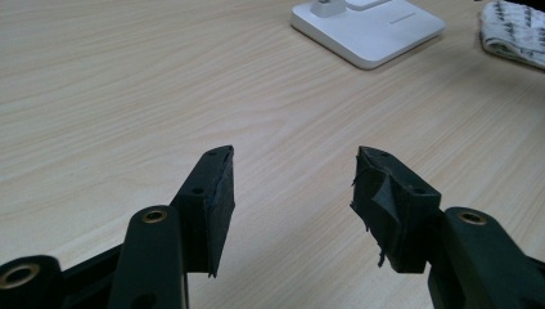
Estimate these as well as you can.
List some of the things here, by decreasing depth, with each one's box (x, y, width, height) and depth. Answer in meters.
- black and white cloth: [481, 1, 64, 69]; 0.351 m
- white lamp base: [290, 0, 155, 70]; 0.296 m

